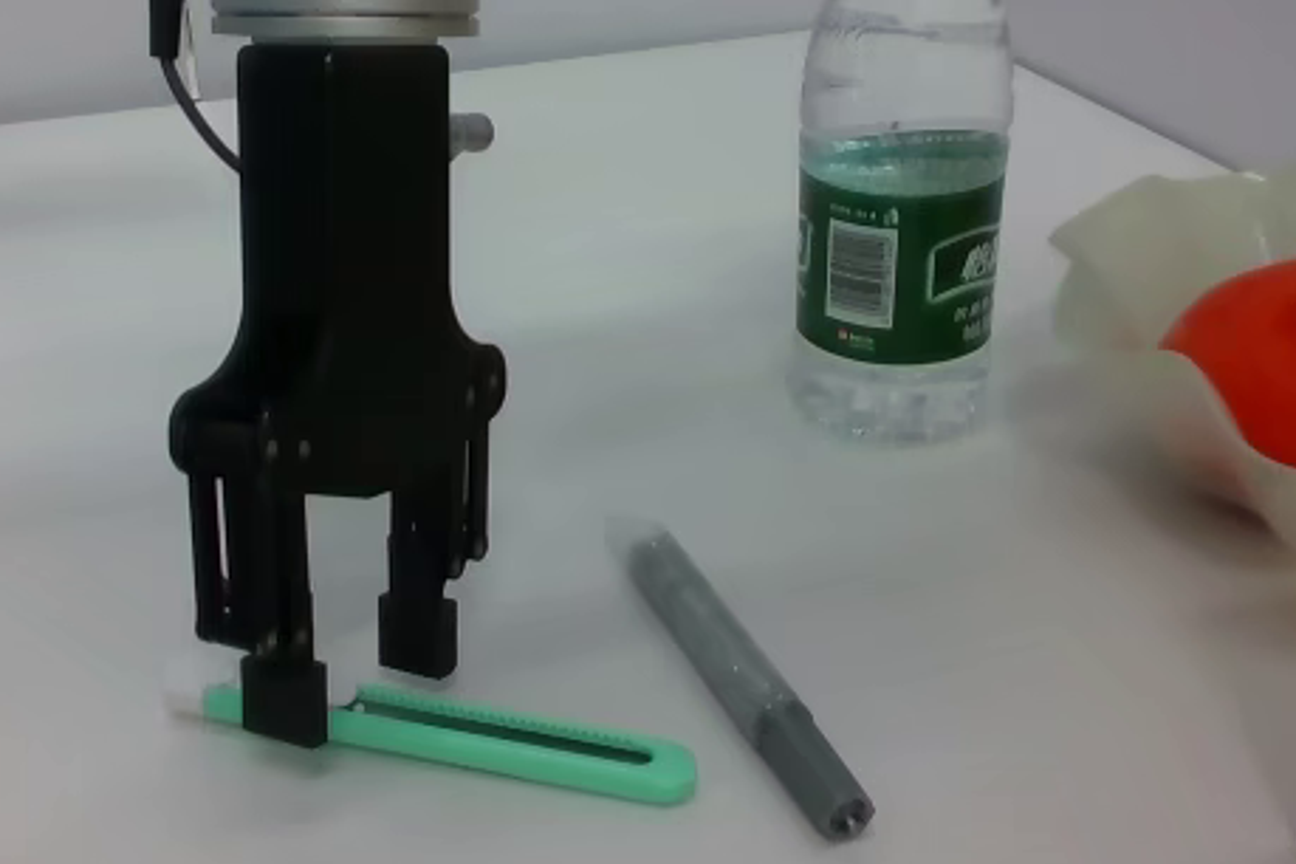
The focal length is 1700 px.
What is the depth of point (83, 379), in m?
0.589
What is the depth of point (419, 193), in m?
0.351
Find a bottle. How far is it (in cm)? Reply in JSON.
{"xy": [902, 159], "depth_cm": 48.7}
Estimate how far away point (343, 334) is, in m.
0.347
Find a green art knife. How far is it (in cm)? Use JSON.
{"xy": [515, 746], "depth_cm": 38.9}
